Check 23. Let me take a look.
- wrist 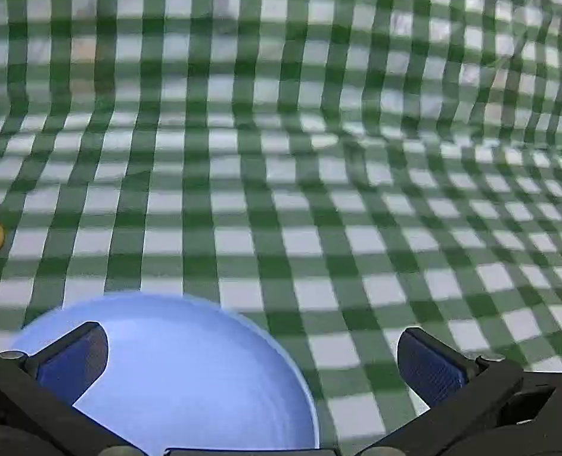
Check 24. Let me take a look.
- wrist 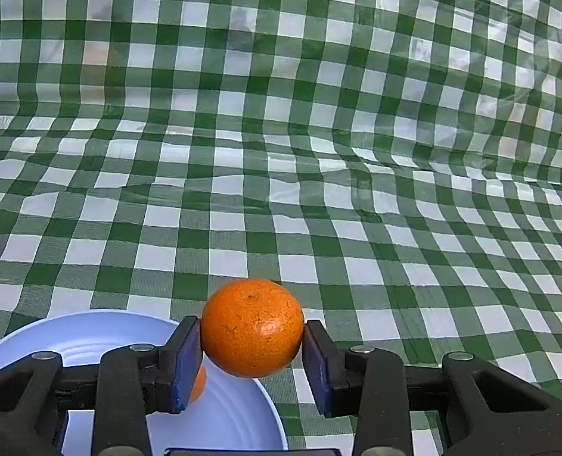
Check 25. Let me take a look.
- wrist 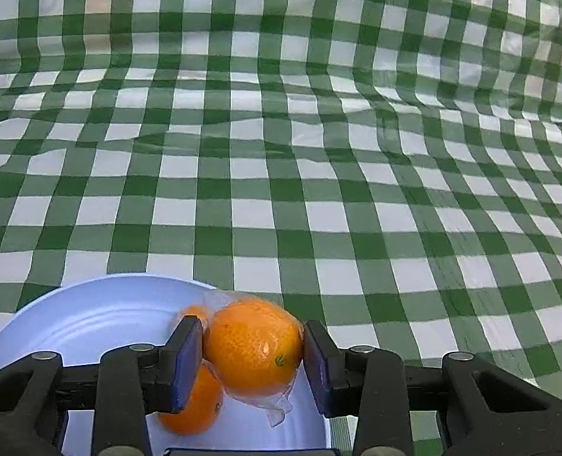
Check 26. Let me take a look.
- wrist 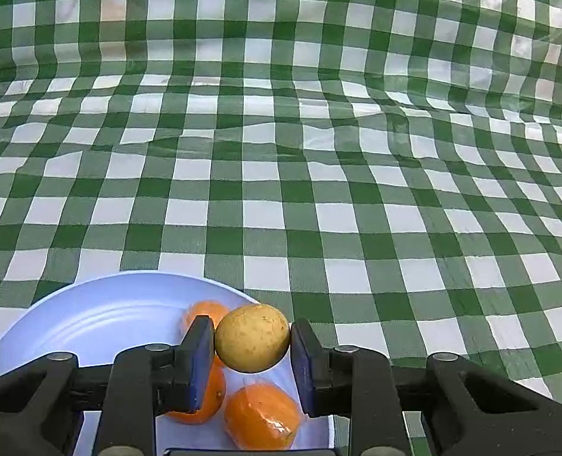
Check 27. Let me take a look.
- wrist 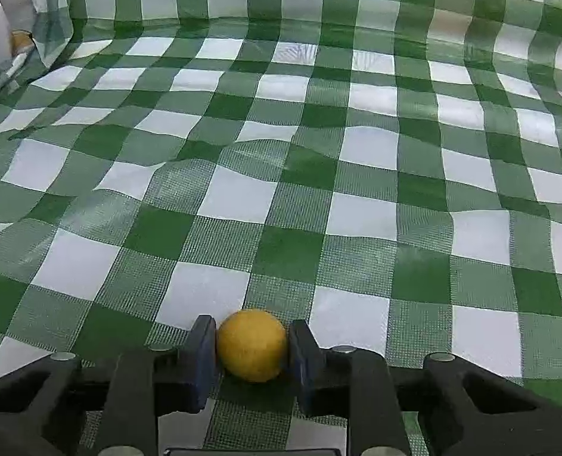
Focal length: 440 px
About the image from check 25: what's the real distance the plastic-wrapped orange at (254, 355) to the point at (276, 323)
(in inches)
0.5 inches.
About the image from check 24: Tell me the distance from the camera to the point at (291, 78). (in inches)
22.0 inches.
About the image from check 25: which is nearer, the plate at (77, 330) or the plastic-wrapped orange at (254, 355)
The plastic-wrapped orange.
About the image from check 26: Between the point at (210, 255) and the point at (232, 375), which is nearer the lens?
The point at (232, 375).
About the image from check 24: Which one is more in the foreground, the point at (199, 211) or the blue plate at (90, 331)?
The blue plate at (90, 331).
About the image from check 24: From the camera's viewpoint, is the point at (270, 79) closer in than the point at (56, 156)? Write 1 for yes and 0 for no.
0
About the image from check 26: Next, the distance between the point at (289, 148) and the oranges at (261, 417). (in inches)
11.2 inches.
